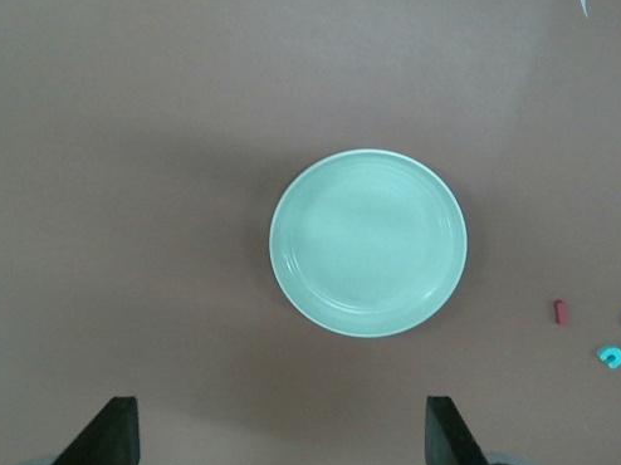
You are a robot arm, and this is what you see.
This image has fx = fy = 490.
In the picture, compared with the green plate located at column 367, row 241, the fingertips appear lower.
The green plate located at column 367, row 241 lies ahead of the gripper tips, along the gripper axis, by 35 centimeters.
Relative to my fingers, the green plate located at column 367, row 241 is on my right.
